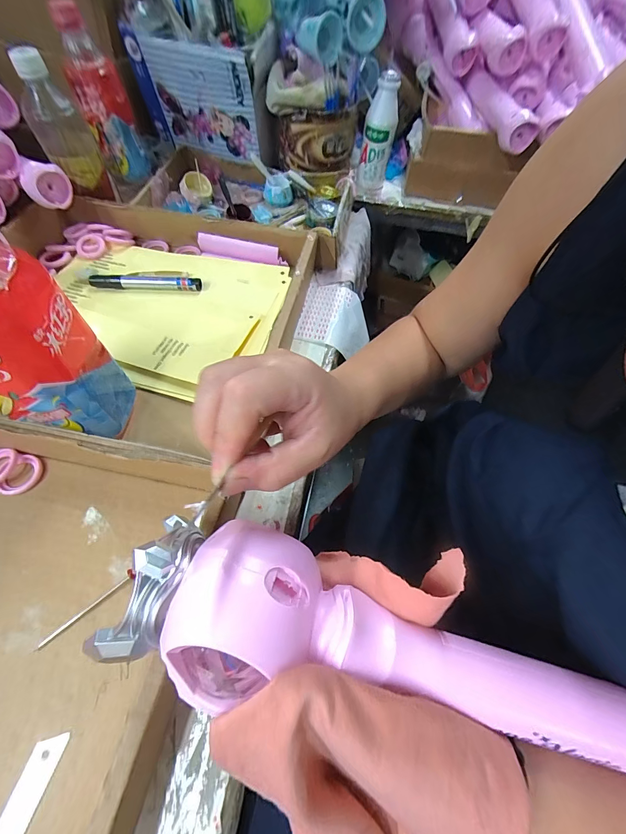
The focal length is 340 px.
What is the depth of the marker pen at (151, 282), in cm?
42.7
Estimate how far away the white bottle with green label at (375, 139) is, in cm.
54.9
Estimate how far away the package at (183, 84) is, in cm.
48.2
